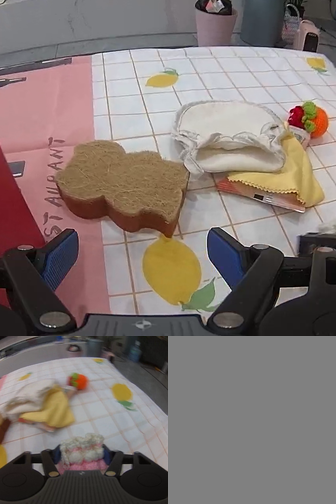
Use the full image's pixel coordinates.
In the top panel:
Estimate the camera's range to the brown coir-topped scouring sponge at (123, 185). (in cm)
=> 25.4 cm
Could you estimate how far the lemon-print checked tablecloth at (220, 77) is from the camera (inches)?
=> 17.9 in
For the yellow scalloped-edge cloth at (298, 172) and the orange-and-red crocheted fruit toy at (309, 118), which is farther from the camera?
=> the orange-and-red crocheted fruit toy
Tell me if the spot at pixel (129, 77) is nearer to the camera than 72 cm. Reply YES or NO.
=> YES
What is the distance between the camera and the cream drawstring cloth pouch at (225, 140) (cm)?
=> 28.4 cm
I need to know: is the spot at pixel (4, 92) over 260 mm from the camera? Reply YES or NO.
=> YES
